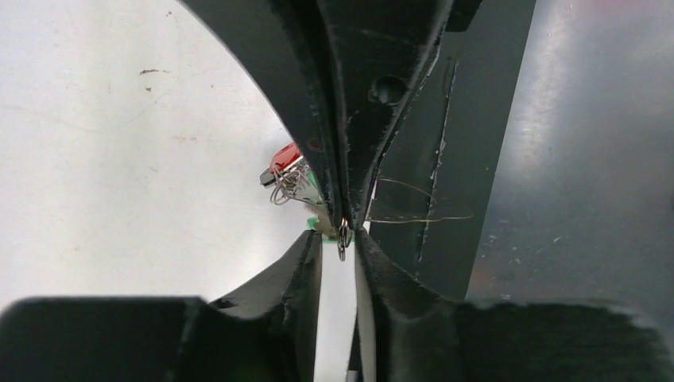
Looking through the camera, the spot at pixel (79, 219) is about 0.36 m away.
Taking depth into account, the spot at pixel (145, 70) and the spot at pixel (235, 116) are 0.09 m apart.
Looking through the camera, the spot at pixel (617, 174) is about 0.38 m away.
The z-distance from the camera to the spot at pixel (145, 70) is 0.32 m.
